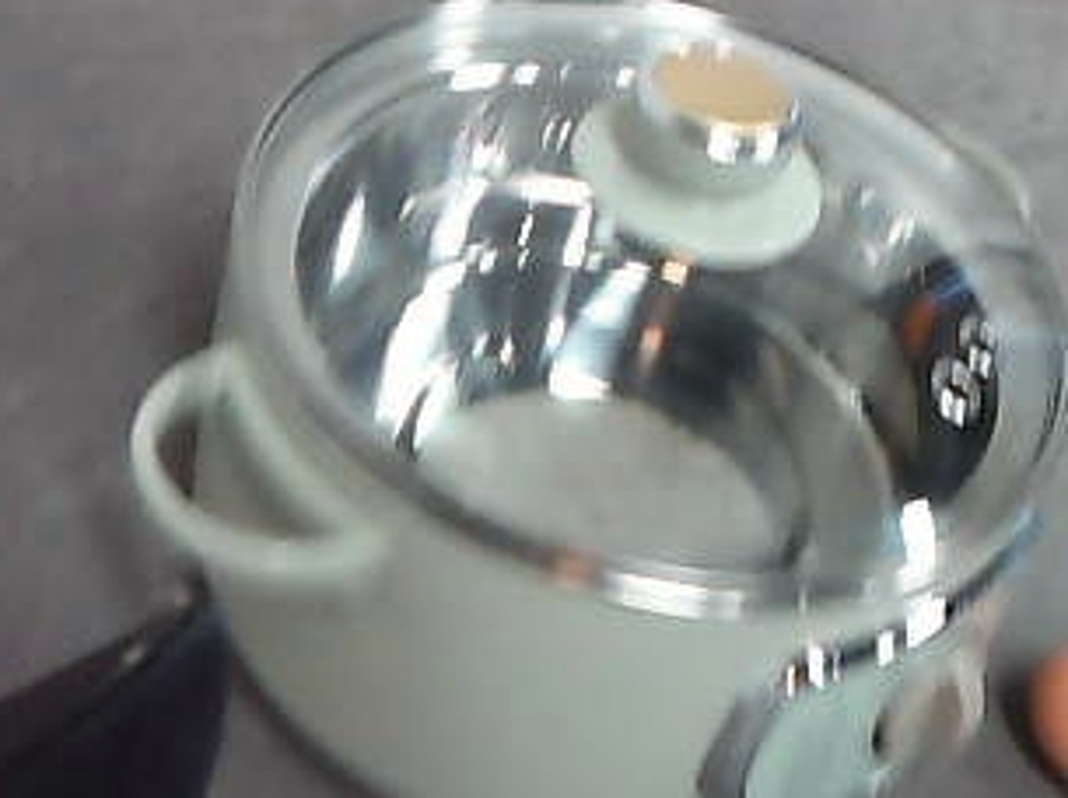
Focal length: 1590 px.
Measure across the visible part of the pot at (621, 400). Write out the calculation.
True size: about 21.8 cm
Opposite edges: (228, 266), (1002, 602)
Size in pixels = sqrt((1002 - 228)^2 + (602 - 266)^2) = 844 px
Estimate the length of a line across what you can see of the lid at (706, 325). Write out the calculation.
True size: about 23.1 cm
Opposite edges: (267, 129), (1034, 473)
Size in pixels = sqrt((1034 - 267)^2 + (473 - 129)^2) = 841 px
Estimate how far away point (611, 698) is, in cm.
38.3
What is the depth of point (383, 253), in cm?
48.2
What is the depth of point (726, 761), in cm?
39.7
